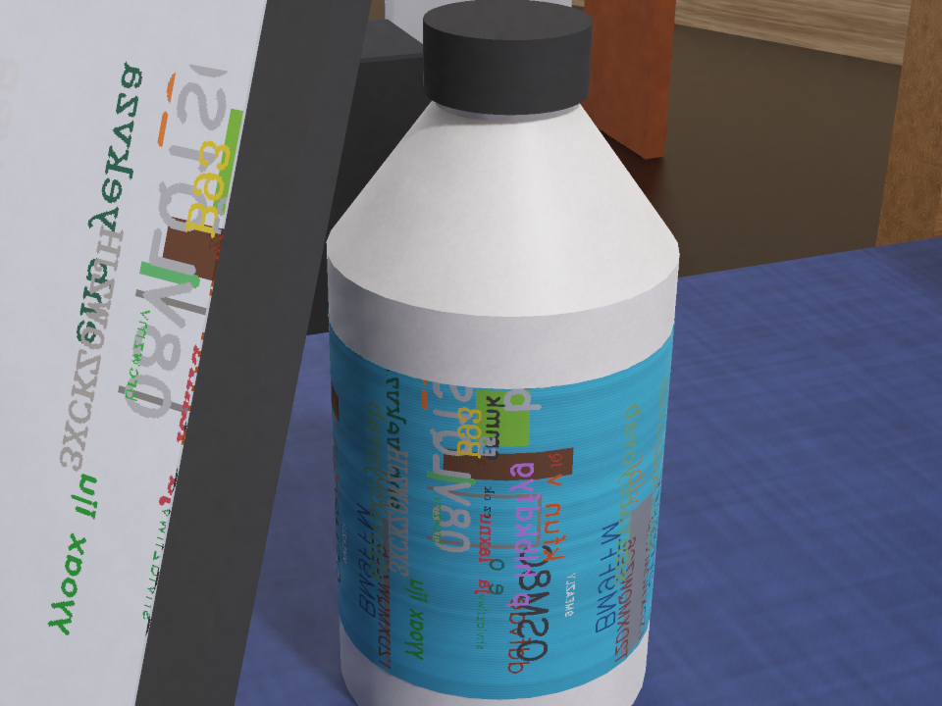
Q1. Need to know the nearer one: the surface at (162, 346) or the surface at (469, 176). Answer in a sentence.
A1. Comparing how far the surface at (162, 346) and the surface at (469, 176) are from the camera, the nearer is the surface at (162, 346).

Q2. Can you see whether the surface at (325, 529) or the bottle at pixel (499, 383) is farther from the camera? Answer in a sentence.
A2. Of the surface at (325, 529) and the bottle at pixel (499, 383), the one farther from the camera is the surface at (325, 529).

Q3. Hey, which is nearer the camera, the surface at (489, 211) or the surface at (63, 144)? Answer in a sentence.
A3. Of the two, the surface at (489, 211) and the surface at (63, 144), the one nearest the camera is the surface at (63, 144).

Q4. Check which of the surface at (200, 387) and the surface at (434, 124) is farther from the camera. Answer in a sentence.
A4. Depth comparison of the surface at (200, 387) and the surface at (434, 124): the farther is the surface at (434, 124).

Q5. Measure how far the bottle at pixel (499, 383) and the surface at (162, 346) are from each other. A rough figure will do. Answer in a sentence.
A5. The distance of the bottle at pixel (499, 383) from the surface at (162, 346) is about 3 in.

